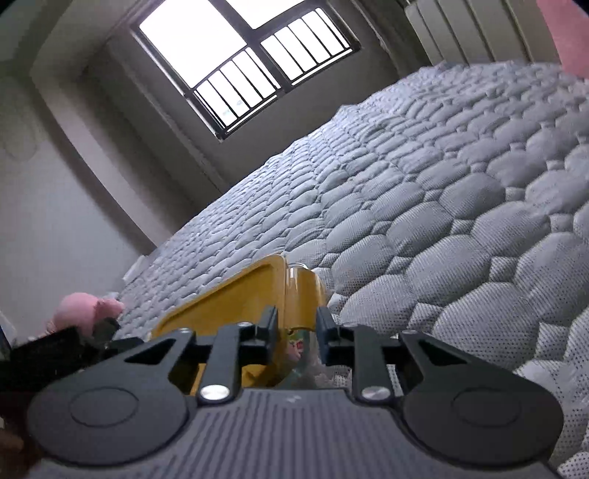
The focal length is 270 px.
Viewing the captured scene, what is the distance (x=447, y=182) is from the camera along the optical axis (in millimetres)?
277

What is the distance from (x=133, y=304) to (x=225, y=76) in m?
1.875

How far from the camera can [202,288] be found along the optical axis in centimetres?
50.9

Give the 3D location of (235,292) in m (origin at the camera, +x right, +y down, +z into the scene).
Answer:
(-0.048, 0.036, 0.222)

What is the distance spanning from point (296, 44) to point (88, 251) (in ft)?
6.644

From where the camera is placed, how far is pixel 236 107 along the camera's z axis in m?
1.967

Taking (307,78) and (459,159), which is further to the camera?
(307,78)

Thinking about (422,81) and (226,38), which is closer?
(422,81)

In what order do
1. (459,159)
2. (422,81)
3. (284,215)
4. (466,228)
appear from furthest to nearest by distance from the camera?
(422,81)
(284,215)
(459,159)
(466,228)

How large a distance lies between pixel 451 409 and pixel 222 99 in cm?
234.2

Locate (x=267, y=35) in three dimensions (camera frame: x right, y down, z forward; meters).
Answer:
(-0.201, -1.644, 1.651)

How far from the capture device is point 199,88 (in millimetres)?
1895

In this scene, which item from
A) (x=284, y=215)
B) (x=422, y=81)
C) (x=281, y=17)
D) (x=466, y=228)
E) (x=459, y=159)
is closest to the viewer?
(x=466, y=228)

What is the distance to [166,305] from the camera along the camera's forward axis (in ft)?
1.920

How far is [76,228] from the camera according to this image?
4.005 ft

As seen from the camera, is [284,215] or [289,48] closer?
[284,215]

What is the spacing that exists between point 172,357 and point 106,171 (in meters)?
1.982

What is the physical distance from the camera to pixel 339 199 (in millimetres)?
435

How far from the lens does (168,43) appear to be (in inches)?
66.19

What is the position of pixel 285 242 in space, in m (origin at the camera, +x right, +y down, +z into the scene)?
(-0.012, -0.009, 0.433)

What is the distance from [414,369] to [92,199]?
6.281ft

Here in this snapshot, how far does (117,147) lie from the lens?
1.714m

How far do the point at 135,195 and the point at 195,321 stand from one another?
1833mm
